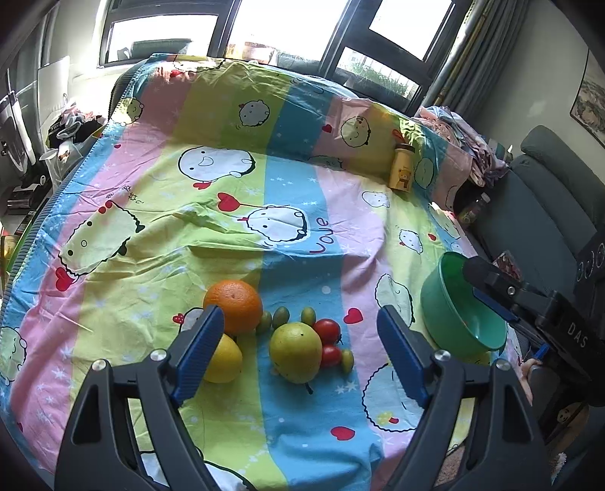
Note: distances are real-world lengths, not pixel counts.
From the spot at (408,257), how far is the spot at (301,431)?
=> 35.6 centimeters
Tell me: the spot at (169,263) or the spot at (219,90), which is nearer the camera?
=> the spot at (169,263)
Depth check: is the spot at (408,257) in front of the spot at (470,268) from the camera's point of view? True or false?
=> false
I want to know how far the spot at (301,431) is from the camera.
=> 18.1 centimeters
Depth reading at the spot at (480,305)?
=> 36.2 centimeters
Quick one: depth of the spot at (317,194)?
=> 45.0 centimeters
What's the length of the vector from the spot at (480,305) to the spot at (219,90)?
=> 75.4 centimeters
